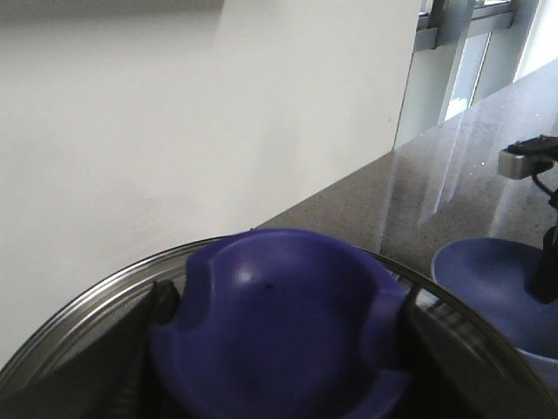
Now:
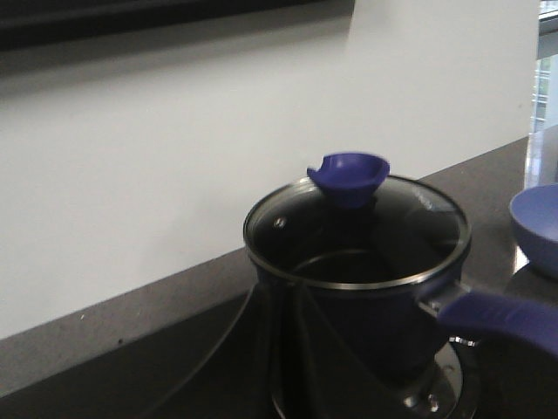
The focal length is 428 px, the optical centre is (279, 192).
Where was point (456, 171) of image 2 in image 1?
[330, 195]
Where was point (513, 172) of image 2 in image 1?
[389, 198]
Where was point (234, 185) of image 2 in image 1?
[25, 249]
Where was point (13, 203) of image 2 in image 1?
out of view
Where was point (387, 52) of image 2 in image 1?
[268, 47]
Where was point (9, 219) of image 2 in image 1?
out of view
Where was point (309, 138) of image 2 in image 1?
[157, 165]
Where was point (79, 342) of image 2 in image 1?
out of view
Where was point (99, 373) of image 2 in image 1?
out of view
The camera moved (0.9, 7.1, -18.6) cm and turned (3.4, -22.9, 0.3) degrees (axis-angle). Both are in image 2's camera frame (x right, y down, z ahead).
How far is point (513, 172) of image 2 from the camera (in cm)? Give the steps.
In image 1: (389, 198)
Lens distortion: small
Without the rotation = (389, 198) rotated by (-3.4, 22.9, -0.3) degrees = (606, 227)
Disparity in x = 606 - 513 = 93 px
Pixels from centre = 606 - 279 = 327 px
Depth = (focal length × move right - pixels from centre × move ahead) / disparity = (428 × 0.9 - 327 × (-18.6)) / 93 = (385.2 - (-6082.2)) / 93 = 6467.4 / 93 = 69.5 cm
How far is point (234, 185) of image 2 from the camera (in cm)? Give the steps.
In image 1: (25, 249)
Lens distortion: small
Without the rotation = (25, 249) rotated by (-3.4, 22.9, -0.3) degrees = (220, 267)
Disparity in y = 267 - 185 = 82 px
Pixels from centre = 267 - 192 = 75 px
Depth = (focal length × move down - pixels from centre × move ahead) / disparity = (428 × 7.1 - 75 × (-18.6)) / 82 = (3038.8 - (-1395)) / 82 = 4433.8 / 82 = 54.1 cm
